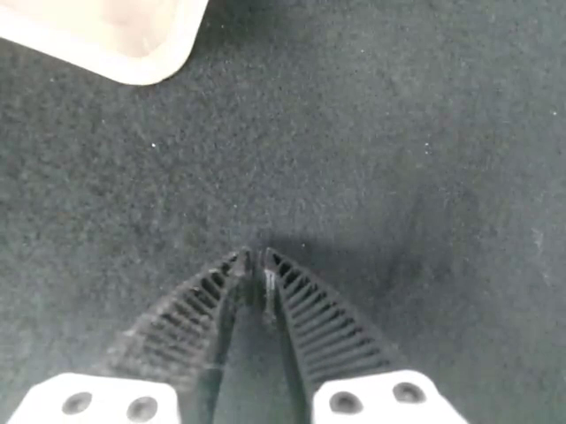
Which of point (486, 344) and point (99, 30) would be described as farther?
point (486, 344)

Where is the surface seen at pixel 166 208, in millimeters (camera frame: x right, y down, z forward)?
(-36, 1, 130)

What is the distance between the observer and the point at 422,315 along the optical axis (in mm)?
147

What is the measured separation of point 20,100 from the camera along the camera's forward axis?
0.128 meters

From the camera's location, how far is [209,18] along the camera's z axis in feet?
0.451

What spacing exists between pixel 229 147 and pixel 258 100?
1.9cm

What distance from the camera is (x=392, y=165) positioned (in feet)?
0.476

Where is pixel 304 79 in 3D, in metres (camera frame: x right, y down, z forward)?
(0.009, -0.044, 0.139)

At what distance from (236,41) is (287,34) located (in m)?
0.019

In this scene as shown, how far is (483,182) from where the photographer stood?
159 mm

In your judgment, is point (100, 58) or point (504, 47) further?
point (504, 47)

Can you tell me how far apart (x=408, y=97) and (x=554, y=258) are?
0.084 m

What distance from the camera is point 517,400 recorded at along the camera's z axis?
0.500 ft

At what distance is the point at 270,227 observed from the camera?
0.137m

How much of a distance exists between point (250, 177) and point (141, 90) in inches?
1.77

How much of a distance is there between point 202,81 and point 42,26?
5.1 centimetres

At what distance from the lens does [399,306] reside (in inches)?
5.75

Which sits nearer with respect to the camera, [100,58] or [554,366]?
[100,58]

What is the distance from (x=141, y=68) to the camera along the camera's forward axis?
131mm

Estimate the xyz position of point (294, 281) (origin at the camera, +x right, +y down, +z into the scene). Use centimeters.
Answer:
(0.5, 2.1, 11.3)
